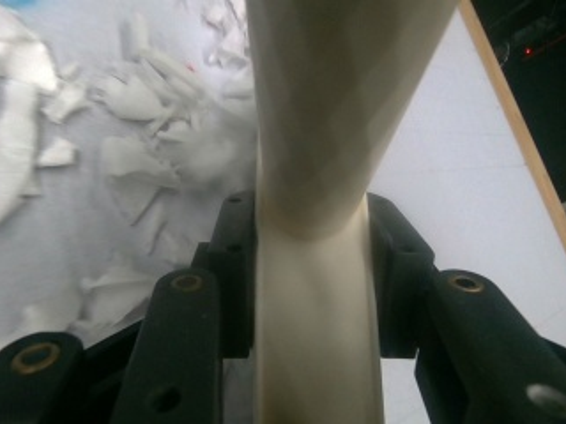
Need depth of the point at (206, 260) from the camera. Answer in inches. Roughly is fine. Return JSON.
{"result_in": 3}
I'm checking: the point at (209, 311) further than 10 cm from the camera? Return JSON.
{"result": false}
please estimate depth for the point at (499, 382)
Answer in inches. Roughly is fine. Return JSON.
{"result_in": 2}
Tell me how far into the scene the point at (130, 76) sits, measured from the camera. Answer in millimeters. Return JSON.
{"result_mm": 154}
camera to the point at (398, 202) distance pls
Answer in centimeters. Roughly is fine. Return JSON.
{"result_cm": 23}
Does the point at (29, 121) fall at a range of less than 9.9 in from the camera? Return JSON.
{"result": true}
